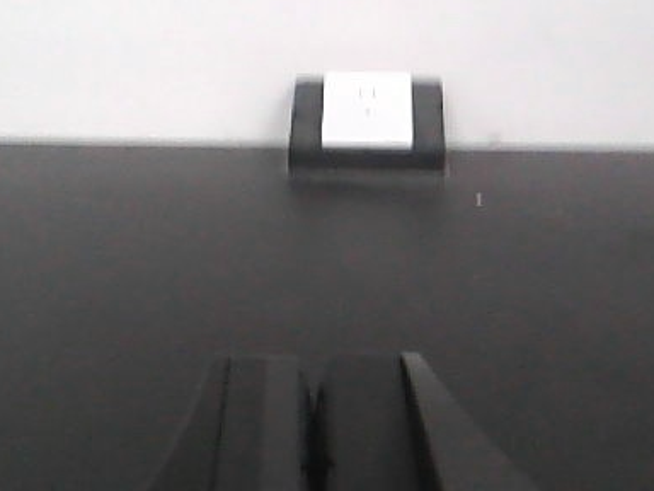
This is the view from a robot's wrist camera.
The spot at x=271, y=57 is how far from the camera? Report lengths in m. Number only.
0.842

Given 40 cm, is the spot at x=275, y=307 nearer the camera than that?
nope

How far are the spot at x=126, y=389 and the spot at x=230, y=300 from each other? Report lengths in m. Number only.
0.116

